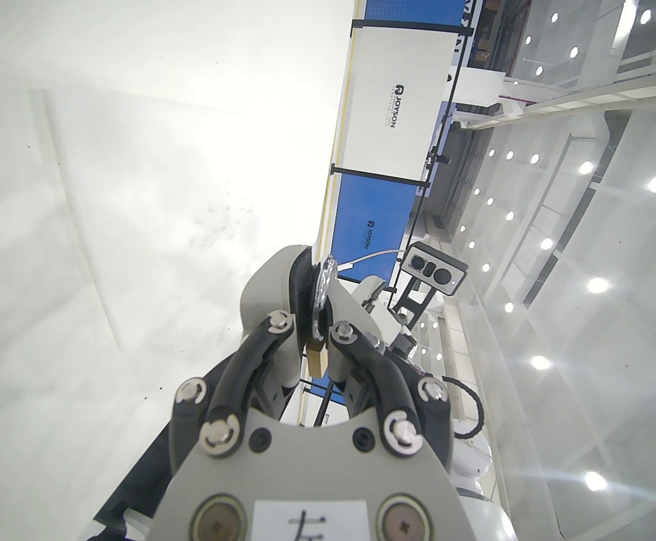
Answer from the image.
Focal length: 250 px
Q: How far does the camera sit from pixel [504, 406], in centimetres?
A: The camera sees pixel [504, 406] at a depth of 601.1cm.
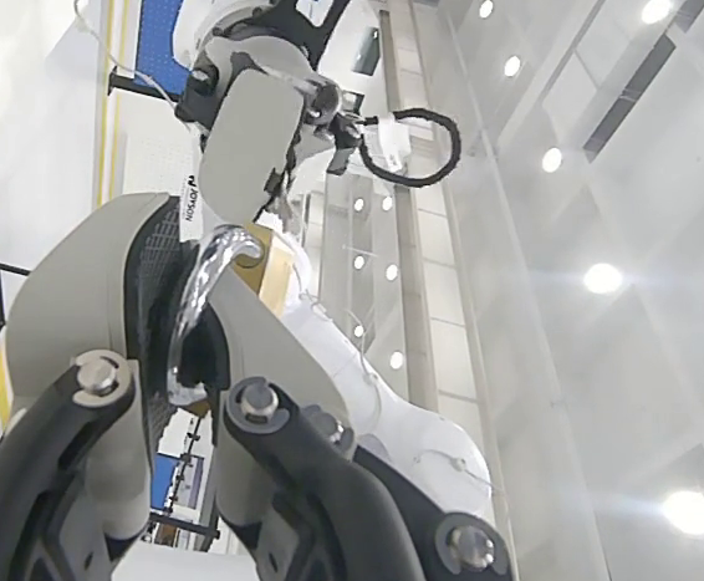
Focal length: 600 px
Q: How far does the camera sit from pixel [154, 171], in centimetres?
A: The camera sees pixel [154, 171] at a depth of 375.5cm.
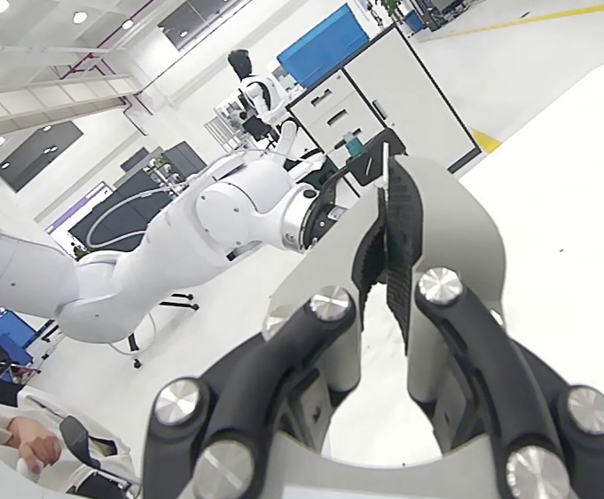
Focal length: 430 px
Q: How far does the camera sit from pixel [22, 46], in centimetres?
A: The camera sees pixel [22, 46] at a depth of 539.7cm.
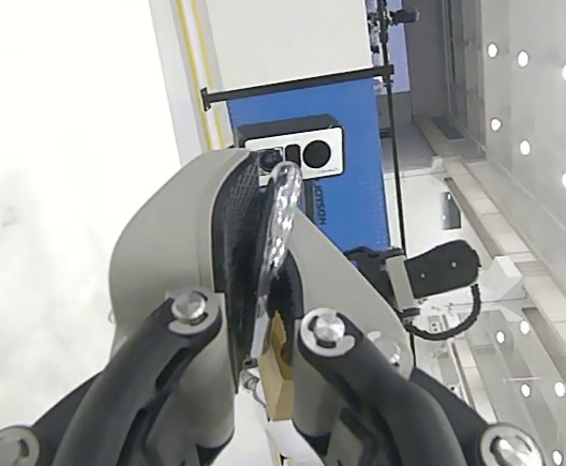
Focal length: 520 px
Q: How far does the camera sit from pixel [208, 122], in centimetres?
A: The camera sees pixel [208, 122] at a depth of 321.7cm.
